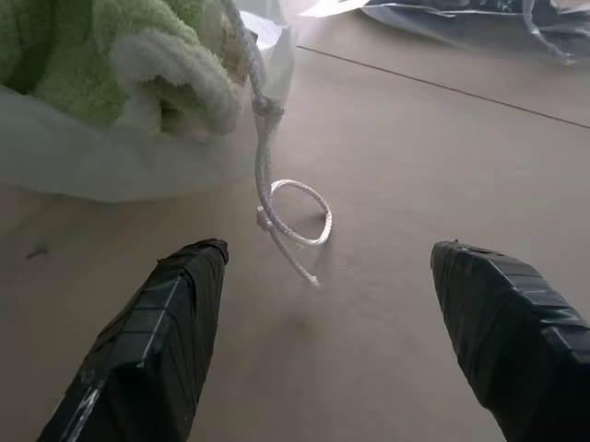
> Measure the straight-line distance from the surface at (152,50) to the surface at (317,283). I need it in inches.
~4.2 in
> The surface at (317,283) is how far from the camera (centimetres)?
~15.6 cm
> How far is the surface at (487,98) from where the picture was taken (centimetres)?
~25.4 cm
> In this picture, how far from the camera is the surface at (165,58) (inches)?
~3.5 in
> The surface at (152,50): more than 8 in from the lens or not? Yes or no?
no
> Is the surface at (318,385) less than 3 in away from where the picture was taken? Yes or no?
no
